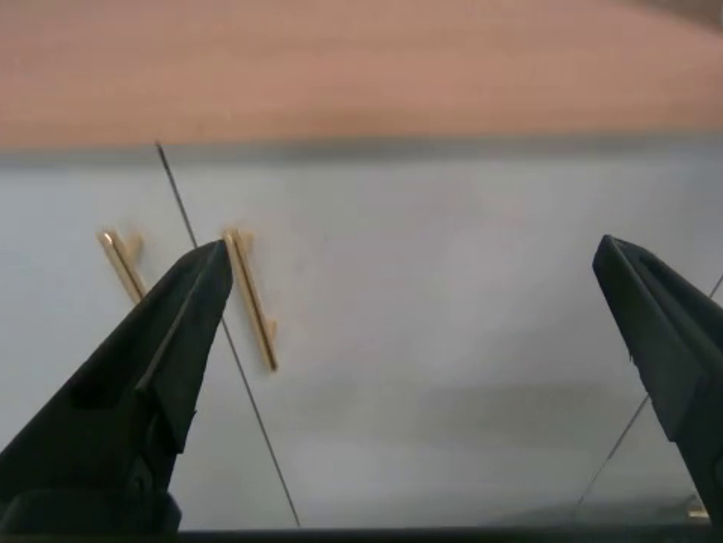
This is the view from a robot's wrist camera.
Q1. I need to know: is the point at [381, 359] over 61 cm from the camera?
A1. No.

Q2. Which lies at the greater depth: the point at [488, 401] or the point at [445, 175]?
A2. The point at [488, 401].

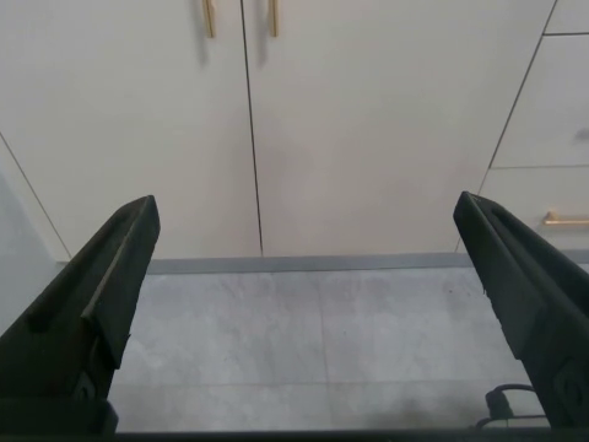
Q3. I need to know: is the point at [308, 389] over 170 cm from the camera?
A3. No.

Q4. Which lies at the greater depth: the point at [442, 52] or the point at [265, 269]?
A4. The point at [265, 269].

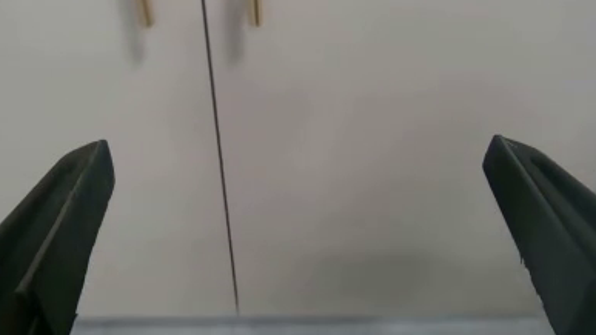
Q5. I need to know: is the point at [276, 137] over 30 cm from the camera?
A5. Yes.

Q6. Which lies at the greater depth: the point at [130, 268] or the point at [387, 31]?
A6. The point at [130, 268].

